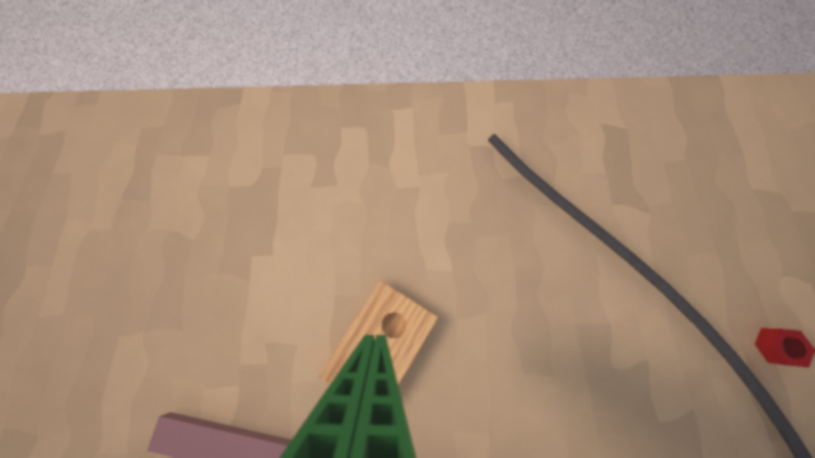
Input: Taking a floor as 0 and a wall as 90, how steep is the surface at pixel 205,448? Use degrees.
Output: 0
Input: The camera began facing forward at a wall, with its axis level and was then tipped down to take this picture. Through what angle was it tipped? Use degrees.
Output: 74
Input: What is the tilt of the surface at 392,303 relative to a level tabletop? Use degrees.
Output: 0
